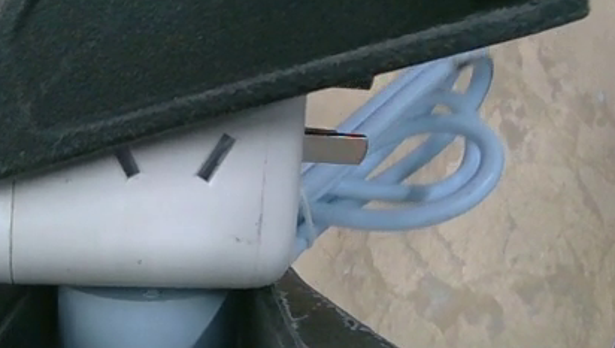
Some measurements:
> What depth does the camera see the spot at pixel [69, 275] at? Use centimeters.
9.2 centimeters
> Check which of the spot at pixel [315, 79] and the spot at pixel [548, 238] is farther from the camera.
the spot at pixel [548, 238]
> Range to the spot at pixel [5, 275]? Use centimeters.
8.9 centimeters
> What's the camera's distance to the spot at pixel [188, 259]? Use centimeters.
9.5 centimeters
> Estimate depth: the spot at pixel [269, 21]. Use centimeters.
7.9 centimeters
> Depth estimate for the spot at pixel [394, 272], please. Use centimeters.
35.4 centimeters
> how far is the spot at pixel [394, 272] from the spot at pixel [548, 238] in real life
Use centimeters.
9.5 centimeters
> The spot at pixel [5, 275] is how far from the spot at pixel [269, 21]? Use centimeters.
5.3 centimeters
